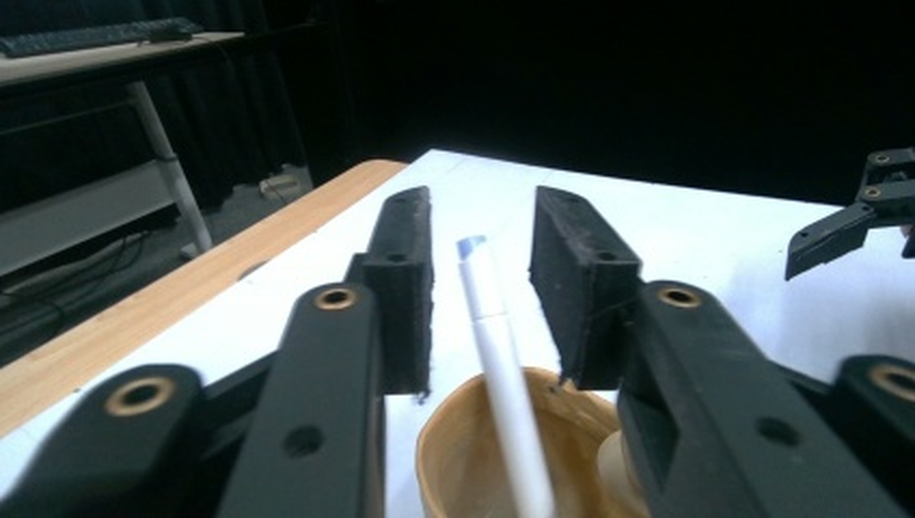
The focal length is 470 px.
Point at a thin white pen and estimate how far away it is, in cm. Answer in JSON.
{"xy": [510, 400], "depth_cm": 15.1}
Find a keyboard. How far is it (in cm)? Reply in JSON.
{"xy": [24, 46], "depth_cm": 103.7}
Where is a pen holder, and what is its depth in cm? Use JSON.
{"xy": [465, 488], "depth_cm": 16.9}
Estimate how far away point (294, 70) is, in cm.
123.3
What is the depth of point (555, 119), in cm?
95.8
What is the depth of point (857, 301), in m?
0.296
